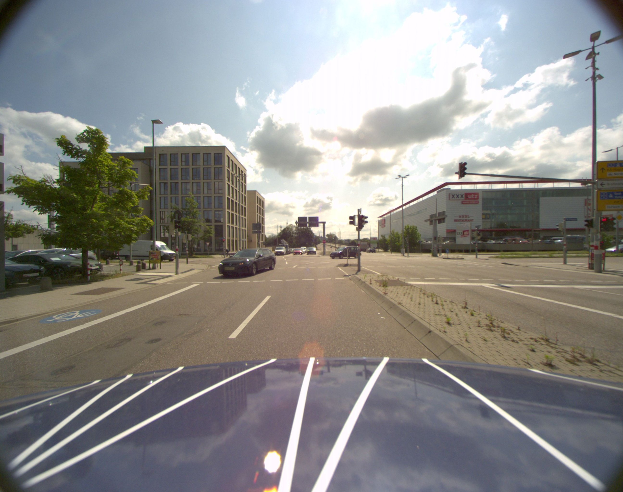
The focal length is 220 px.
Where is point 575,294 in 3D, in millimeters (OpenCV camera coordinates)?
(9046, 1592, 7528)

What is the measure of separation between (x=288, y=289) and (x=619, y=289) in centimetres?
1267

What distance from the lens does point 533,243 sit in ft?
136

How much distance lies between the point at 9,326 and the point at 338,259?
22449 mm

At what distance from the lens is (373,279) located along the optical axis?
29.6ft

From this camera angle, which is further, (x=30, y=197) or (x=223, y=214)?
(x=223, y=214)

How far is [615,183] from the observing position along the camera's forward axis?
480 inches

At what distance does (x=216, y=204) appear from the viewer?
53822mm

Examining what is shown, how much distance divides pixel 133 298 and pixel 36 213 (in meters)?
6.71

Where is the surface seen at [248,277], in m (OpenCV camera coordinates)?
(-3.55, 1.59, 12.04)

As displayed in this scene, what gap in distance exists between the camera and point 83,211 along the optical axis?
34.9 feet

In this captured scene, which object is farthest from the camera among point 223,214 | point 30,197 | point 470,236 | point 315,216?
point 223,214

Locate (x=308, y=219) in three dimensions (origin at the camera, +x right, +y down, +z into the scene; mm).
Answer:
(-735, -4953, 37745)

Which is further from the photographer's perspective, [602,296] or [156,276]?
[156,276]

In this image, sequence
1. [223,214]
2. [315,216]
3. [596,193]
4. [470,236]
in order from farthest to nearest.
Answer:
1. [223,214]
2. [470,236]
3. [315,216]
4. [596,193]

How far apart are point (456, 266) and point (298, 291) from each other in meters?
14.4

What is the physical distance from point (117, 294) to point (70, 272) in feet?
19.5

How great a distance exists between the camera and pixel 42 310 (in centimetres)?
606

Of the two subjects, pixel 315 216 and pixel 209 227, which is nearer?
pixel 315 216

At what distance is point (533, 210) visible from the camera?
41.5 m

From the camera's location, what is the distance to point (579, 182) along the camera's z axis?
12.5 metres

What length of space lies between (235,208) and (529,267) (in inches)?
2280

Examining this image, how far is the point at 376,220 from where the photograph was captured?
76.7 meters
